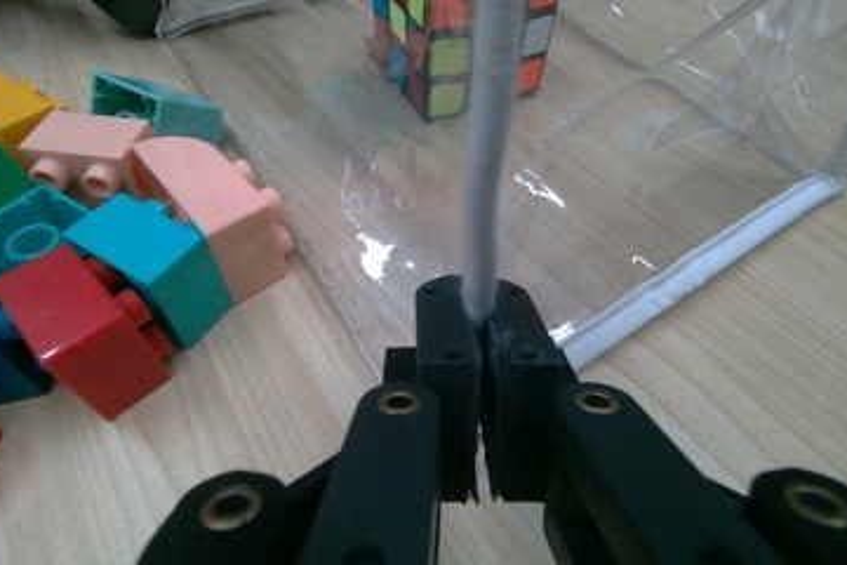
Comparing closeness to the camera, which of these claims is accurate: the bricks is nearer or the cube seen at (445,52) is nearer?
Answer:
the bricks is nearer
If this were one lens of a stereo pair, which would show the smaller disparity between left and right images: the cube seen at (445,52) or the bricks?
Answer:
the cube
If this photo were flipped left-to-right, would the bricks be to the right or left of the cube seen at (445,52)?
Answer:
right
If a divider is placed between the cube seen at (445,52) and the bricks, on which side of it in the image does the bricks end up, left or right?
Answer:
left
